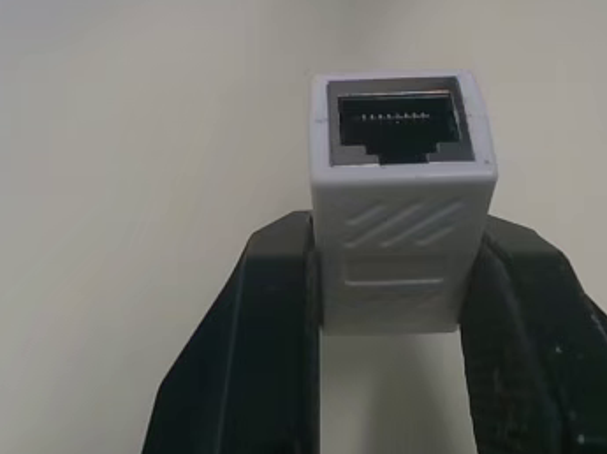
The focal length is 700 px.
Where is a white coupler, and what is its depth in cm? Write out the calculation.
Pixel: (398, 196)
Edge pixels: (312, 206), (490, 201)
Apparent span = √((490 - 312)² + (206 - 201)²) = 178 px
Real span ≈ 2.0 cm
Depth = focal length × real span / apparent span = 700 × 2.0 / 178 = 7.9 cm
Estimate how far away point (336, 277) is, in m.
0.09
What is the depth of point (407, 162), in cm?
7.8
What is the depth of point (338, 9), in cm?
18.1
